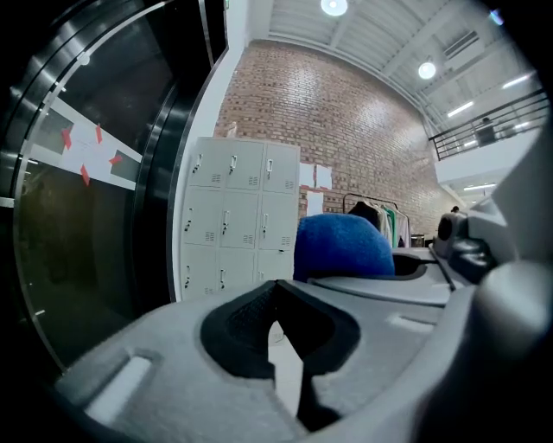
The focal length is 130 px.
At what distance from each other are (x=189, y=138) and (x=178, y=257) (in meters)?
0.951

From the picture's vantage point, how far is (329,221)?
10.0 centimetres

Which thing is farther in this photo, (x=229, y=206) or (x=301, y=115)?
(x=301, y=115)

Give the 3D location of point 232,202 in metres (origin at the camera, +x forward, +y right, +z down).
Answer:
(0.964, -0.341, -0.133)

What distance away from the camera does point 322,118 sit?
5.306 feet

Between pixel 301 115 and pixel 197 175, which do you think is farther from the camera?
pixel 301 115

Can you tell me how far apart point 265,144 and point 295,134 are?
78.8 centimetres

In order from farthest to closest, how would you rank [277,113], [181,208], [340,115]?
[340,115]
[277,113]
[181,208]

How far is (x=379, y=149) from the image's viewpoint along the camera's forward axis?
177.9 centimetres

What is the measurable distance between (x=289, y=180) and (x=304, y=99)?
168.0cm

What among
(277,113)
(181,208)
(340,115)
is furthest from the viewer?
(340,115)

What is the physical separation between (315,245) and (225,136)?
1801 millimetres

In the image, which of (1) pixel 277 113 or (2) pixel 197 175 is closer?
(2) pixel 197 175

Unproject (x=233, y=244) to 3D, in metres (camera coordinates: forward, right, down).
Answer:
(0.960, -0.327, 0.185)

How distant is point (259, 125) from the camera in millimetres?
1466

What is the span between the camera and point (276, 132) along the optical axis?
1497 mm

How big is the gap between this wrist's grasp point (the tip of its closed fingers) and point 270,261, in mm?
938

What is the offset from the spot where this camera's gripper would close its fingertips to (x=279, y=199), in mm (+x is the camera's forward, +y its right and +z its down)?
(914, 15, -219)

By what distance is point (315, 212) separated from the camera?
5.021 ft

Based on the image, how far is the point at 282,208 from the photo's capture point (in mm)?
1025

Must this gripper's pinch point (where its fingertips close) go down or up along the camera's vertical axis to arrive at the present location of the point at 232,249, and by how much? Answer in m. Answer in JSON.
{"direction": "down", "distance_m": 0.172}

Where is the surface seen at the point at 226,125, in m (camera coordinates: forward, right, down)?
(1.400, -0.636, -1.209)

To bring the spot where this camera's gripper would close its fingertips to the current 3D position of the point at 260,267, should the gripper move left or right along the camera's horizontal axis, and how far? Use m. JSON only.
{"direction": "left", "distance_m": 0.135}

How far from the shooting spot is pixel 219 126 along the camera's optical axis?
1.383 meters

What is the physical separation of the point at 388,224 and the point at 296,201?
1076mm

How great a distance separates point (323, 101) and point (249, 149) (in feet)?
5.937

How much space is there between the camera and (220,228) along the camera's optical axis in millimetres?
945
